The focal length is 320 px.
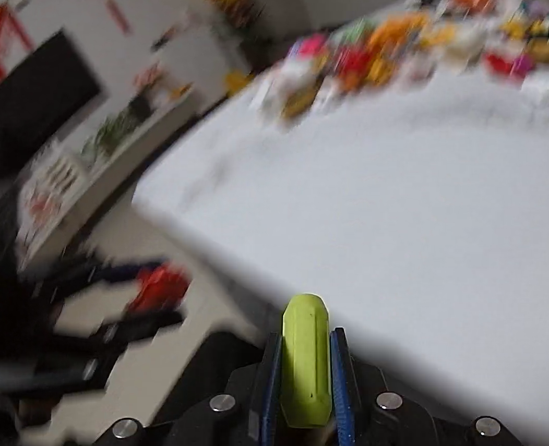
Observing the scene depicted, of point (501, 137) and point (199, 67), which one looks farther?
point (199, 67)

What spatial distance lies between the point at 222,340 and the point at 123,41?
246.4cm

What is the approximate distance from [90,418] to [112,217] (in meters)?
1.523

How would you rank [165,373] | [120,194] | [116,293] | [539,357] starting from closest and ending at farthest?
[539,357]
[165,373]
[116,293]
[120,194]

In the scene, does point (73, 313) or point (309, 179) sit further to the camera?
point (73, 313)

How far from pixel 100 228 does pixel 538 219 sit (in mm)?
2595

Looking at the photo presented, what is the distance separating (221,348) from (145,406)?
2.855 ft

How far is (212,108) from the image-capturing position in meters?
2.663

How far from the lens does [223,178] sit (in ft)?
1.159

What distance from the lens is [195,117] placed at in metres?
2.581

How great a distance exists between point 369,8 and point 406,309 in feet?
12.298

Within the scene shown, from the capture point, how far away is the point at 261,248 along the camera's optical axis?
249mm

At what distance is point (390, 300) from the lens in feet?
0.567

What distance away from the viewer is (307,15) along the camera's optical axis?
339.8cm

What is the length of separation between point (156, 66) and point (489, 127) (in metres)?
2.596

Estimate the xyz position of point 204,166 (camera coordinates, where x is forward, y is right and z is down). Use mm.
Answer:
(395, -89, -72)

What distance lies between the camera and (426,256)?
0.181m

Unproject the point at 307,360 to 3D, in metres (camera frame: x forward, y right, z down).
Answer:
(0.100, 0.011, 0.046)

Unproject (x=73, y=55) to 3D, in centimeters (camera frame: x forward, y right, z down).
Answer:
(176.2, -149.4, -126.7)

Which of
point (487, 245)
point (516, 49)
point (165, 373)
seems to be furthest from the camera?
point (165, 373)

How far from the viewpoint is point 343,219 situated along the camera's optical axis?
0.232 metres

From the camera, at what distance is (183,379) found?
1.418ft
